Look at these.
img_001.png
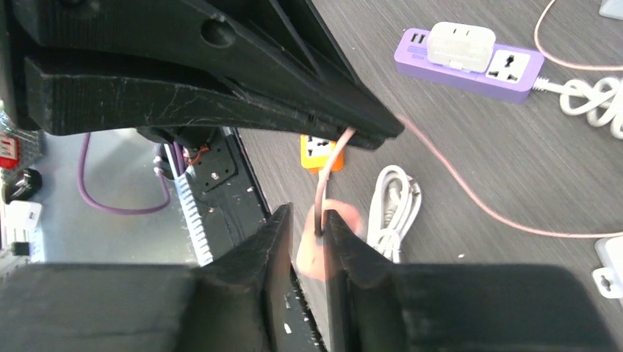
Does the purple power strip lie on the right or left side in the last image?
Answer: right
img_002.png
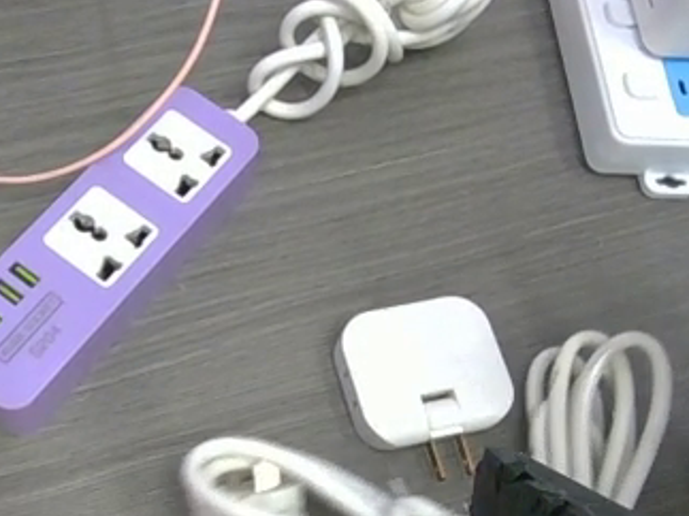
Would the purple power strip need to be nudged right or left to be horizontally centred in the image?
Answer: right
